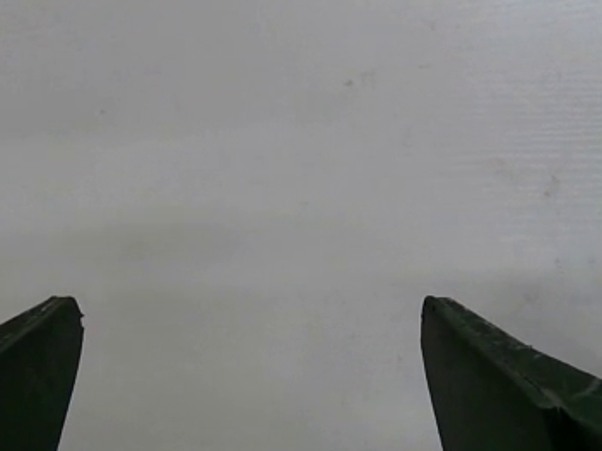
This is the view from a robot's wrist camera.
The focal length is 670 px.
1. distance from camera to the surface at (236, 159)? In mm, please.
298
2. At what distance from the camera does the surface at (411, 315) appear? In mm, please.
305
3. Now determine: the surface at (524, 436) or the surface at (17, 269), which is farther from the camera?
surface at (17, 269)
4. Does the surface at (556, 373) lie beyond 75 millimetres of the camera? True or false?
True
